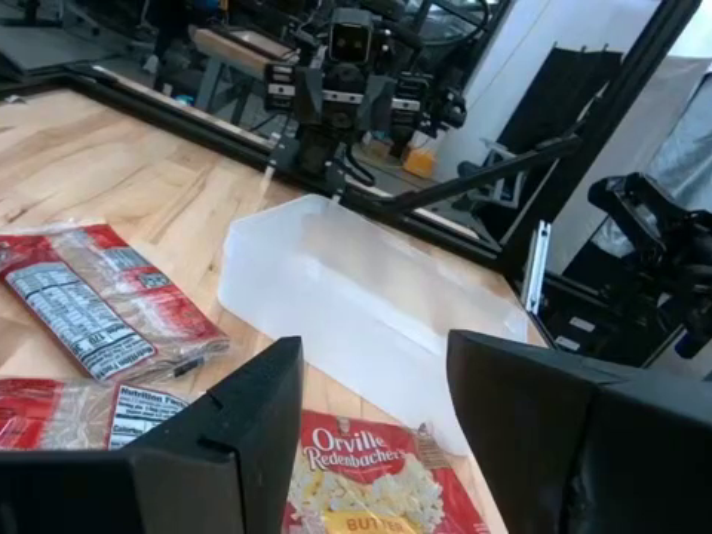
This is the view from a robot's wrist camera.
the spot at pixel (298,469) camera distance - 28.1 cm
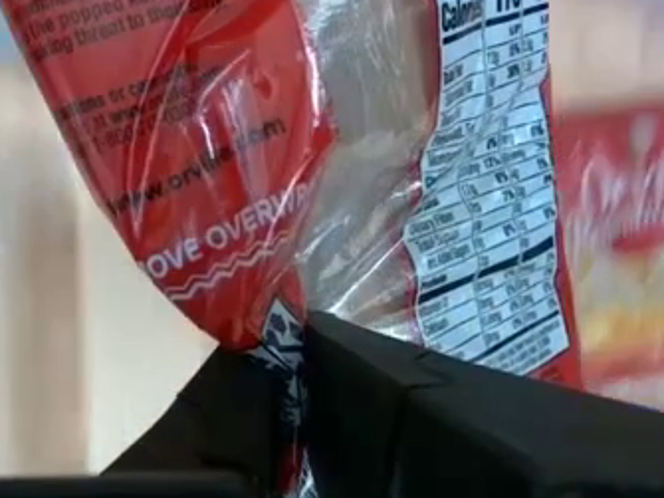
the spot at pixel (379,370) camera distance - 7.3 cm
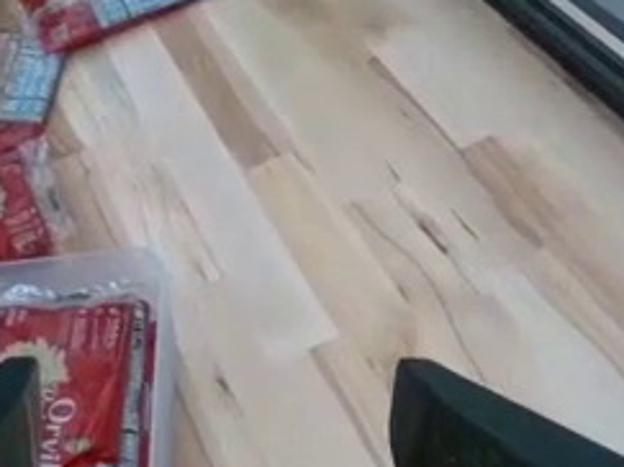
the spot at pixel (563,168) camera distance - 55.7 cm
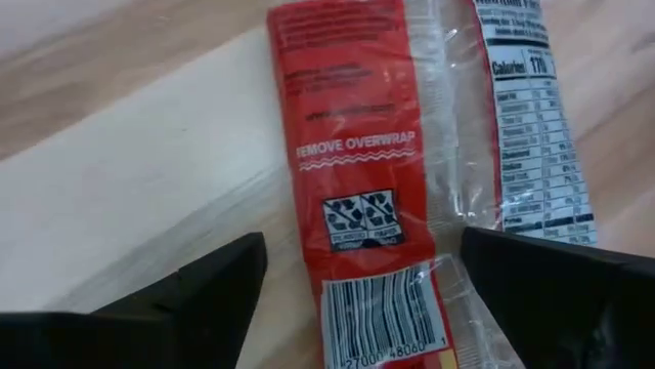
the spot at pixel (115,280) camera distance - 10.8 cm
